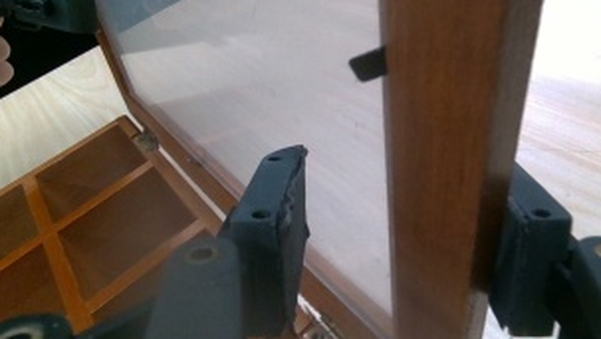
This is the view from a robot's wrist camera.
(1) Which one's nearer, the surface at column 139, row 274 or the surface at column 98, row 94? Tell me briefly.
Solution: That's the surface at column 139, row 274.
(2) I want the one farther from the camera, the surface at column 16, row 232 or the surface at column 590, row 300. Tell me briefly.
Solution: The surface at column 16, row 232, by depth.
(3) Distance from the surface at column 139, row 274 to the surface at column 590, row 300? Tell me briefly.
Solution: I'd say 18.0 cm.
(4) Could you estimate how much farther the surface at column 534, row 121 is from the camera than the surface at column 393, row 68? Tell me briefly.
Solution: Close to 18.7 cm.
(5) How far is the surface at column 149, row 270 from me, looking through this camera? Tell me briefly.
Solution: 19.9 cm, roughly.
(6) What is the true 3D distance from the surface at column 393, row 68 to the surface at column 149, row 270? Tell me briefly.
Solution: About 17.0 cm, straight-line.
(7) how far between the surface at column 98, row 94 and the surface at column 534, row 121
Tell me briefly.
Solution: ~39.9 cm
